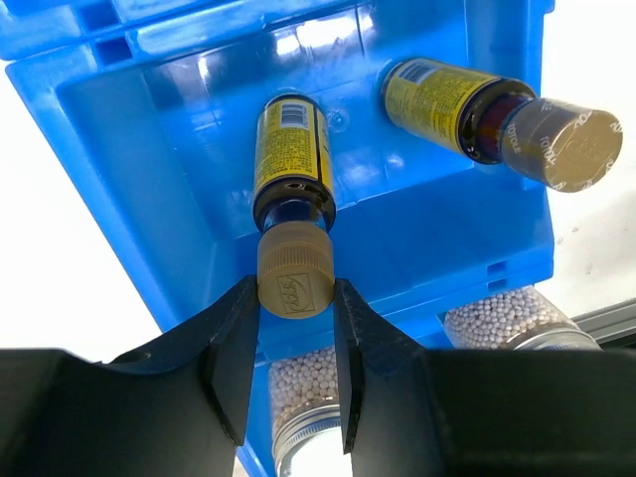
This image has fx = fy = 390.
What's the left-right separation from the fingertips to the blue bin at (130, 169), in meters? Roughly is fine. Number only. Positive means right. -0.08
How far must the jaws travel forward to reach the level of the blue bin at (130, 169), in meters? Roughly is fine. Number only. 0.06
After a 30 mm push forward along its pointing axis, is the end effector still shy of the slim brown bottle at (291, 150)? Yes.
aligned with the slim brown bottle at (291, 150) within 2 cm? Yes.
